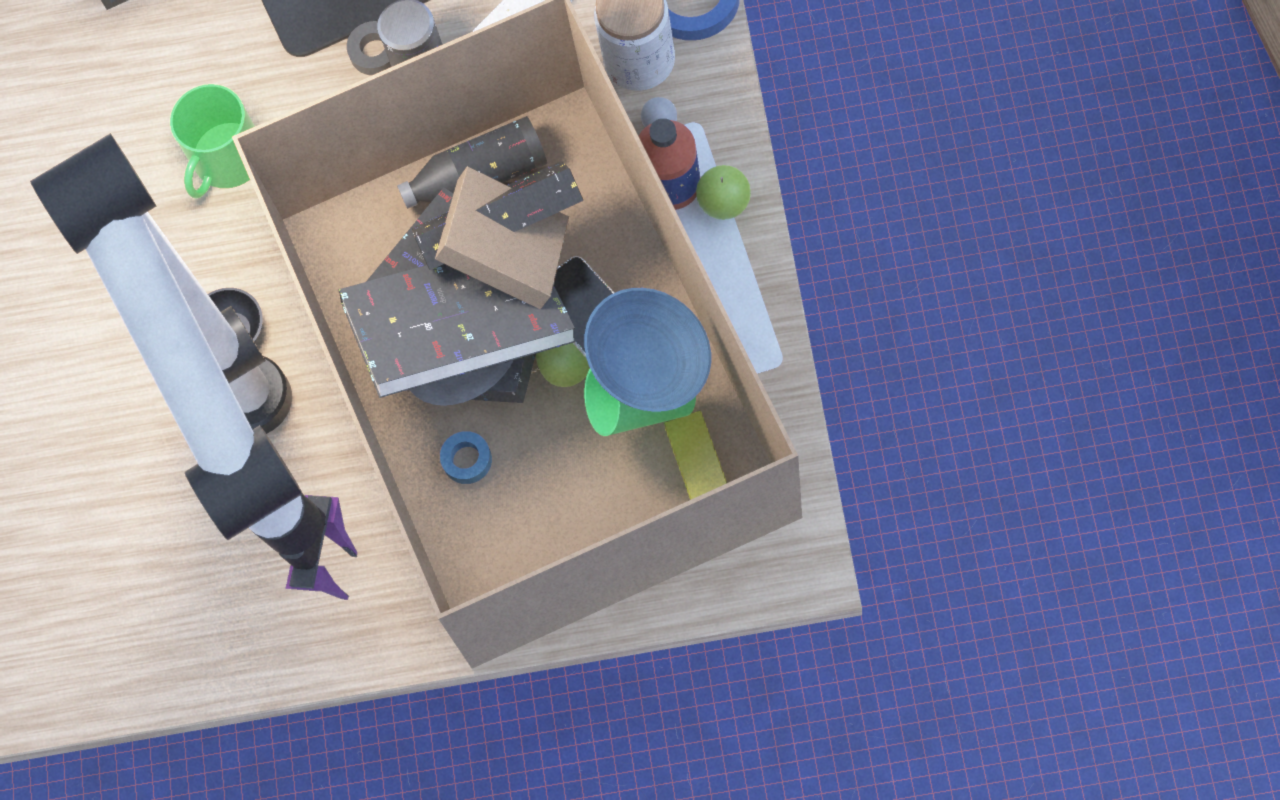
Which one is farther, camera-wise: the box at pixel (x=499, y=246) or the surface at (x=1185, y=419)?
Answer:
surface at (x=1185, y=419)
What is the Euclidean distance between the bottle at pixel (x=481, y=155) and the mug at pixel (x=210, y=136)? I need it in m. Just the number.
Answer:
0.4
What distance separates the bottle at pixel (x=481, y=155) from the camera? I need it in m. Just the number.
Answer:
2.7
I need the actual distance from the box at pixel (x=499, y=246) to the surface at (x=443, y=498), not the on-screen one. I need it in m. Just the number.
Answer:
0.3
